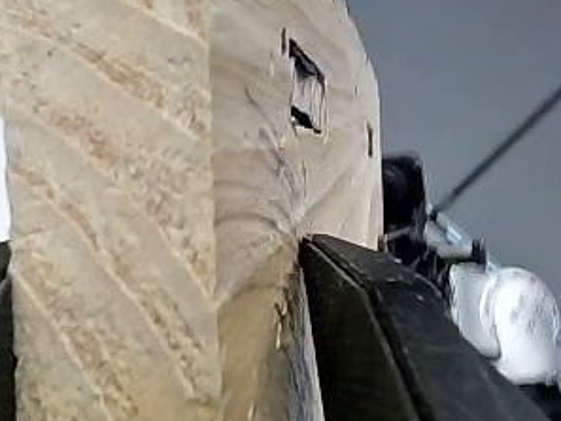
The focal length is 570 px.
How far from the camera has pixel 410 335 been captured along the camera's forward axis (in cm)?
6.9

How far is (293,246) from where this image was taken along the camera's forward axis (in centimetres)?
10.0

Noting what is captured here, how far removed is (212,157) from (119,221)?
0.041ft

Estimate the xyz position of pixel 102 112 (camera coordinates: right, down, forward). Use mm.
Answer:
(-20, -11, 62)

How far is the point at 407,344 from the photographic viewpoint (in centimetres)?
6.8

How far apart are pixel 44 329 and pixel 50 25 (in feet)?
0.115

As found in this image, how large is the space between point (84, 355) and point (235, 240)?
2.2 cm

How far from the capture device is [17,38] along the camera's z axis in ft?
0.205

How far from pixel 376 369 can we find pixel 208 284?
0.074 ft

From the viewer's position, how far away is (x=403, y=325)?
0.230ft

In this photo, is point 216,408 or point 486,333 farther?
point 486,333

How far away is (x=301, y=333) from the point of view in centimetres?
10.0

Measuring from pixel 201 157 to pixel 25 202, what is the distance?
0.021 m

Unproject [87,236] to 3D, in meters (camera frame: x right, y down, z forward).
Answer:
(-0.022, 0.003, 0.062)

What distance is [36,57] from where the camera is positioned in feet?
0.205

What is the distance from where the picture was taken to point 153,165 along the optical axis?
0.203 ft

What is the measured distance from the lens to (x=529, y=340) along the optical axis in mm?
366

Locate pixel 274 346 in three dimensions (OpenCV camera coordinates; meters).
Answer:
(-0.001, 0.020, 0.085)
